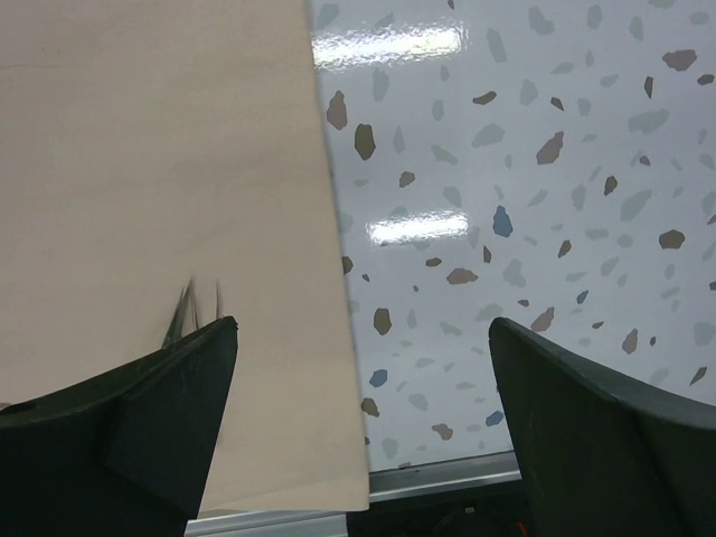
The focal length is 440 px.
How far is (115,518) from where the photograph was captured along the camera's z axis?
0.257 feet

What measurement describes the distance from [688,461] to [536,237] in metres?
0.248

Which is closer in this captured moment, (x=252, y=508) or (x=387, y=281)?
(x=387, y=281)

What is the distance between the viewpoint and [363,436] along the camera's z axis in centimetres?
33.0

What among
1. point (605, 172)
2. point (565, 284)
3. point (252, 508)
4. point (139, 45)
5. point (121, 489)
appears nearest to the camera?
point (121, 489)

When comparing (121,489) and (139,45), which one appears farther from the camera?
(139,45)

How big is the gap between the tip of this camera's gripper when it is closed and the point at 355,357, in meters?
0.164

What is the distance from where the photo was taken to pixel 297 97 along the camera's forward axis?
9.68 inches

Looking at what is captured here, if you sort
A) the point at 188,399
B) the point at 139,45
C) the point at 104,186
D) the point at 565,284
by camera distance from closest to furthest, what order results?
the point at 188,399 → the point at 139,45 → the point at 104,186 → the point at 565,284

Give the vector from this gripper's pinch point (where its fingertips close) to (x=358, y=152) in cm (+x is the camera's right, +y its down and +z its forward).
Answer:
(-0.4, -9.1, 11.2)

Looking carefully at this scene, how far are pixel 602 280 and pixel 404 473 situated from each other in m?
0.211

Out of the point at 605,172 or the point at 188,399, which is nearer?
the point at 188,399

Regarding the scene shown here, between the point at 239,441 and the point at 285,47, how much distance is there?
263 mm

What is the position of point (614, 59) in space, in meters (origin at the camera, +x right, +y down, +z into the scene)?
(0.146, -0.127, 0.256)

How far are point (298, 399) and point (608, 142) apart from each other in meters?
0.266

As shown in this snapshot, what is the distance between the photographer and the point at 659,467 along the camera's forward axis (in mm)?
64

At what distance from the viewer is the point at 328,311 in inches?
11.52

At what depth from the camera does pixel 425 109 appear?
0.841 feet

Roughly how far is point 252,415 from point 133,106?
0.212m

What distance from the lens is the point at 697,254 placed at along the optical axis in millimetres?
305

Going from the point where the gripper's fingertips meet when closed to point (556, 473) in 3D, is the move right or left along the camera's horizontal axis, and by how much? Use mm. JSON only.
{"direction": "right", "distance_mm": 44}

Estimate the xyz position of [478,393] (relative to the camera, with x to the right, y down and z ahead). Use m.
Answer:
(0.084, 0.089, 0.331)

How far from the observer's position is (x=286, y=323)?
293 mm

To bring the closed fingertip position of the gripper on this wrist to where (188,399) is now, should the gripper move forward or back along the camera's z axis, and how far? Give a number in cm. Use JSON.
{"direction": "back", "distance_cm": 4.1}

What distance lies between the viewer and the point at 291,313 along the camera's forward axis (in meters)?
0.290

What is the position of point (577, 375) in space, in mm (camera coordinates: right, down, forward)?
(45, 21, 92)

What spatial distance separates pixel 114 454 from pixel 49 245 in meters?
0.240
